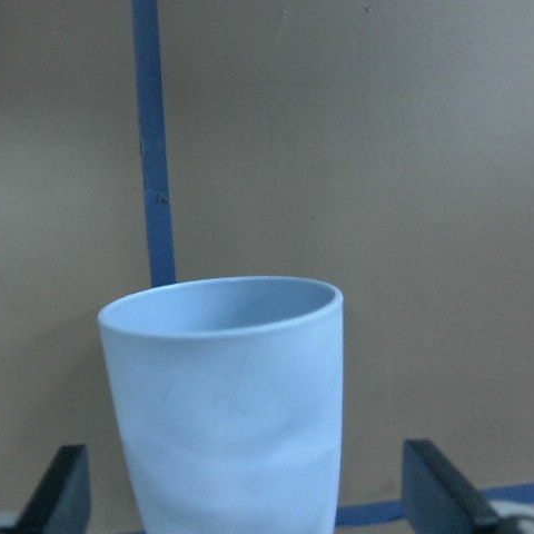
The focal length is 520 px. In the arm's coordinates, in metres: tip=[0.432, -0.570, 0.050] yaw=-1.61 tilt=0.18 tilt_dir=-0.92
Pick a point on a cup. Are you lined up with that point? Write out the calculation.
Cup: pixel (225, 366)
Where the gripper would land: (241, 453)
Offset right in the image ≈ -0.005 m
Offset up in the image ≈ 0.028 m
Image right, in the arm's axes = (cos(yaw), sin(yaw)) = (cos(-1.61), sin(-1.61)) = (-0.039, -0.999)
Image up, in the arm's axes = (-sin(yaw), cos(yaw)) = (0.999, -0.039)
Move = offset right · image right + offset up · image up = -0.005 · (-0.039, -0.999) + 0.028 · (0.999, -0.039) = (0.028, 0.004) m
New position = tip + move = (0.432, -0.570) + (0.028, 0.004) = (0.460, -0.566) m
Length of the move = √(0.028² + 0.004²) = 0.028 m
Lined up (within 0.02 m)? 0.028 ≥ 0.02, so no
